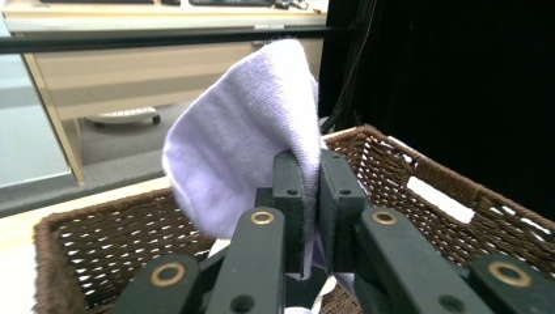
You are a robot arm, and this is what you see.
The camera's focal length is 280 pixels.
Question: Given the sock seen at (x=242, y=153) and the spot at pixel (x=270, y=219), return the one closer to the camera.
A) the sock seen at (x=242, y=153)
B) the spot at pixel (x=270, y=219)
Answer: B

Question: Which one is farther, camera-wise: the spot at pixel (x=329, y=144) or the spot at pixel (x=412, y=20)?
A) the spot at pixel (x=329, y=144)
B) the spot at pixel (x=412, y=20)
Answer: B

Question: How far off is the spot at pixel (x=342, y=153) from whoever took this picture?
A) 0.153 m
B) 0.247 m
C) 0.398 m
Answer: C

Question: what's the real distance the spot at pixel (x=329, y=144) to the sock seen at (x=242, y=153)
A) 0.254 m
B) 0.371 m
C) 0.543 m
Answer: A

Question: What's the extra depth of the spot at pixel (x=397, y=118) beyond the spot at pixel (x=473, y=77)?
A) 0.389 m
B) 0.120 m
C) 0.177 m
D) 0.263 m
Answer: A

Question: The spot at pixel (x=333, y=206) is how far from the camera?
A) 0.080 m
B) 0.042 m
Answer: A

